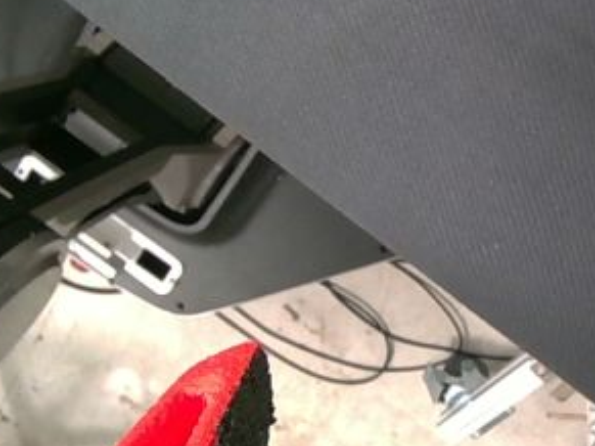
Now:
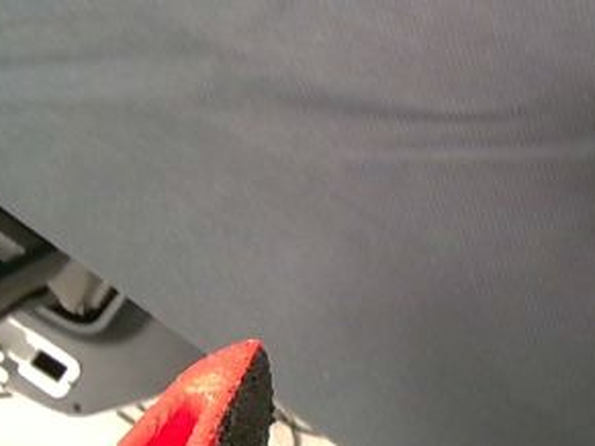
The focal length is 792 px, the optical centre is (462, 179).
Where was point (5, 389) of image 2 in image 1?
[112, 286]
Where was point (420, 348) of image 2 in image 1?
out of view
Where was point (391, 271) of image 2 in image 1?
[590, 107]
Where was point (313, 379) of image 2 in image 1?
[479, 249]
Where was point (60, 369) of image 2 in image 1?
[164, 268]
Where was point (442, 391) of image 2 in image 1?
out of view
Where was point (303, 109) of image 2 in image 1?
out of view
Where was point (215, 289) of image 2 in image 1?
[360, 132]
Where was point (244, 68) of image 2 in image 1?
out of view
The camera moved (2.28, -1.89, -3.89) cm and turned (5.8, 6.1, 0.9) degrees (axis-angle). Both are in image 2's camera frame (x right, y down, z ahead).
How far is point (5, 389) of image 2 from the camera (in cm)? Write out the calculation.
Same point in image 1: (112, 286)
Lens distortion: too large to triangulate
Depth: about 90.5 cm
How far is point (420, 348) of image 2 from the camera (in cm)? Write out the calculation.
Same point in image 1: out of view, so can't triangulate
Depth: about 17.9 cm
